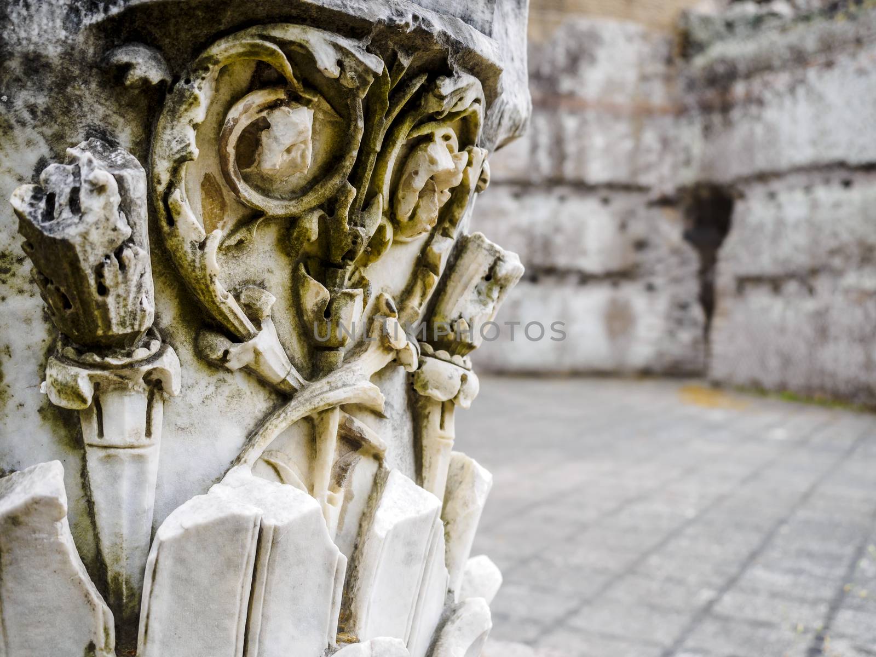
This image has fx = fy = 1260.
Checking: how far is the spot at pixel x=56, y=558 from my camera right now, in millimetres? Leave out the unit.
1218
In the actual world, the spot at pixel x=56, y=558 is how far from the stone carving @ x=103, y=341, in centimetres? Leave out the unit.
21.5
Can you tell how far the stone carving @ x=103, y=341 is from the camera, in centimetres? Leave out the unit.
121.8
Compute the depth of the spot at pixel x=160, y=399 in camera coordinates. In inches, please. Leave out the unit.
49.2
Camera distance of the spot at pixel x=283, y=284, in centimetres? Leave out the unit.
131.2
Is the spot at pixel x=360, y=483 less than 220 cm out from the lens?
yes
